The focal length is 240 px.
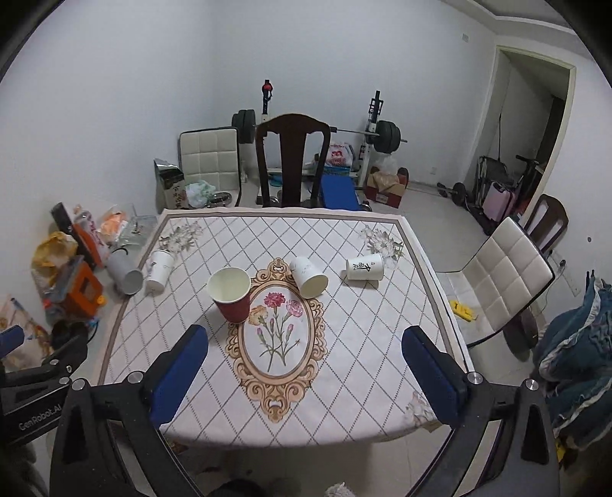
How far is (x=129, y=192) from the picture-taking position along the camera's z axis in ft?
2.72

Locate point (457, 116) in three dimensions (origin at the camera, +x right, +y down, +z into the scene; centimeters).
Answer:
(177.8, -166.2, 193.3)

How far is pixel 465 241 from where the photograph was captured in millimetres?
1996

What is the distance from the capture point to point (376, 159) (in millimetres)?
2074

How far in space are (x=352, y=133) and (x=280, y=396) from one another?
245.2cm

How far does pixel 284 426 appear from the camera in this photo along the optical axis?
355 mm

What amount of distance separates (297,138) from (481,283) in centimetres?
124.9

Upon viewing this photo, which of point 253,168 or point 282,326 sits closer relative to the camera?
point 282,326

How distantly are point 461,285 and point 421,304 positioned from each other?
0.66m

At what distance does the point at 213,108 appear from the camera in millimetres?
1744

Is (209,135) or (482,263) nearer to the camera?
(482,263)

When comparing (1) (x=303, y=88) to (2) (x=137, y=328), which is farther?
(1) (x=303, y=88)

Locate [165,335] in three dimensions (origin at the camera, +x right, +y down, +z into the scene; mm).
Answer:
(-318, 175, 455)

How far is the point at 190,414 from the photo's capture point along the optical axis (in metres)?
0.34

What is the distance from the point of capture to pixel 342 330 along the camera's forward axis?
509mm

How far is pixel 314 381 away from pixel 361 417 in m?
0.12

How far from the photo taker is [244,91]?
1.77m
